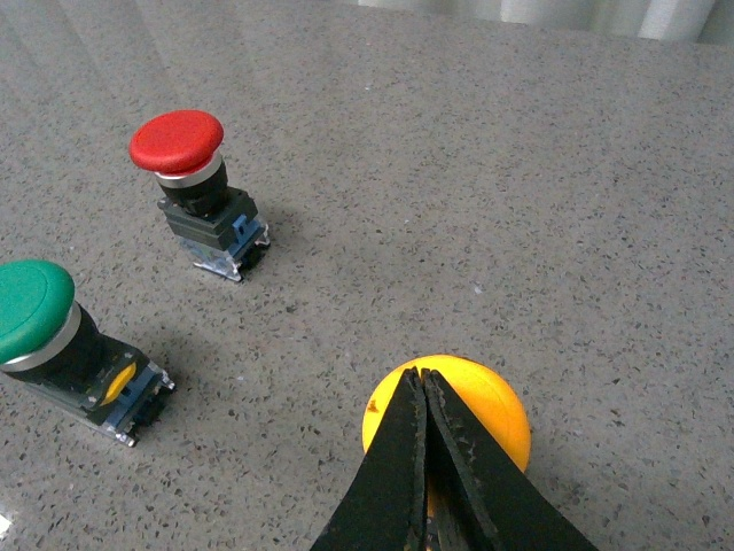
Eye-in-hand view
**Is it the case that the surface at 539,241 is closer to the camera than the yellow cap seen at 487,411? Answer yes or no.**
No.

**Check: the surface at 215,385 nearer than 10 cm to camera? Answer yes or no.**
No.

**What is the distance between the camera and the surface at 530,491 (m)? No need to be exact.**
0.06 m, roughly.

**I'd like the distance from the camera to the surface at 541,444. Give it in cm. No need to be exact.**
It's about 17 cm away.

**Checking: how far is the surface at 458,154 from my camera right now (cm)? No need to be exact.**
Roughly 29 cm.

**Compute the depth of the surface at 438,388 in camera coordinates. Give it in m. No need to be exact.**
Around 0.09 m.

